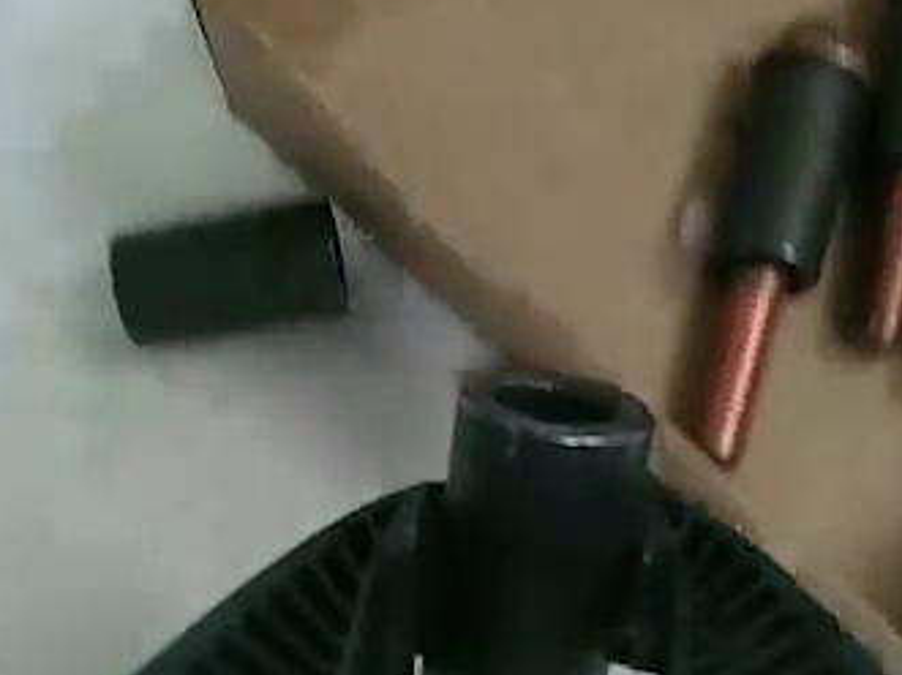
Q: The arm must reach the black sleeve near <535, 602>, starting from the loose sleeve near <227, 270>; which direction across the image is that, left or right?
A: Right.
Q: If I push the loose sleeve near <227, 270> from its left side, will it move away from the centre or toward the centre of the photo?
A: Toward the centre.
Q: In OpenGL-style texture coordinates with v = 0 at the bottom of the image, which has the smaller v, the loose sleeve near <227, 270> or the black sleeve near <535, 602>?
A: The black sleeve.
